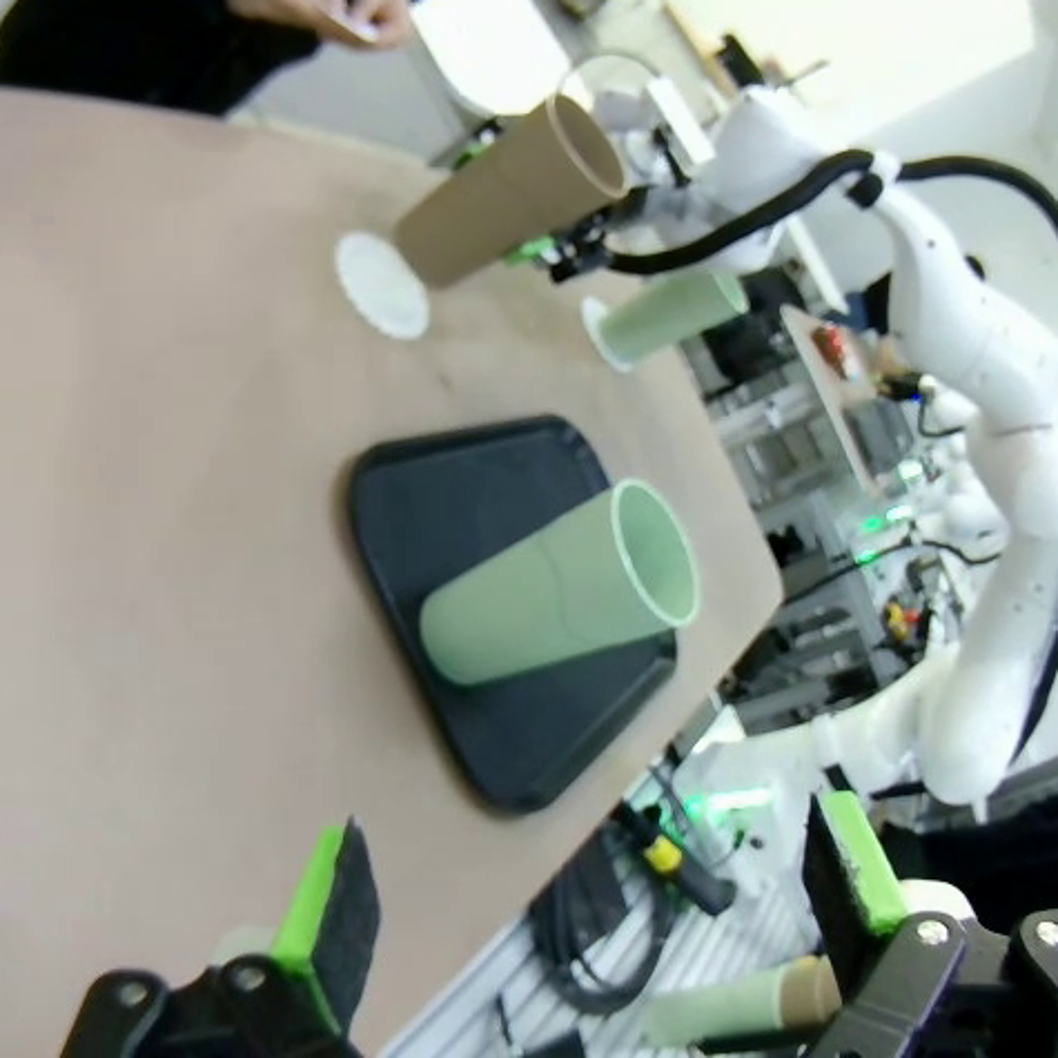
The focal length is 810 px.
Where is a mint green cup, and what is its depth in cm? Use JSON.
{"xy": [606, 578], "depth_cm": 41.3}
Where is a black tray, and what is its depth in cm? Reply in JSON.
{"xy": [437, 502], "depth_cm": 56.8}
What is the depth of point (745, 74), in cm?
387.6
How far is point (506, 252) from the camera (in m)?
0.60
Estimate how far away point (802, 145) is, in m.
0.56
